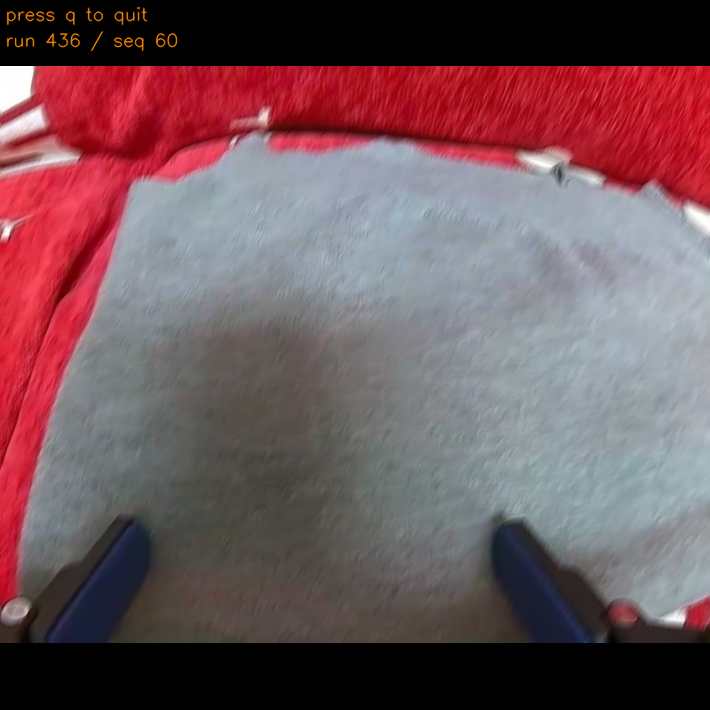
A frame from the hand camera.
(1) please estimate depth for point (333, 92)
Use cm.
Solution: Roughly 25.5 cm from the viewpoint.
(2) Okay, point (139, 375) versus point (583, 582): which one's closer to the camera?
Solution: That would be point (583, 582).
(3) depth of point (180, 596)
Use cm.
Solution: That's 9.4 cm.
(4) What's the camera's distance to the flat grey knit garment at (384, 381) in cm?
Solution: It's about 14.0 cm away.
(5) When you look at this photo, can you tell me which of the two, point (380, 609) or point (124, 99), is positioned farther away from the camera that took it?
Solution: Point (124, 99) is farther.
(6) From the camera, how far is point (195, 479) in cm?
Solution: That's 11.4 cm.
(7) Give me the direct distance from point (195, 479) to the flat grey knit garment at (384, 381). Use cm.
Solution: Approximately 6.9 cm.
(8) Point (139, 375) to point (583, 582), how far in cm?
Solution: I get 14.6 cm.
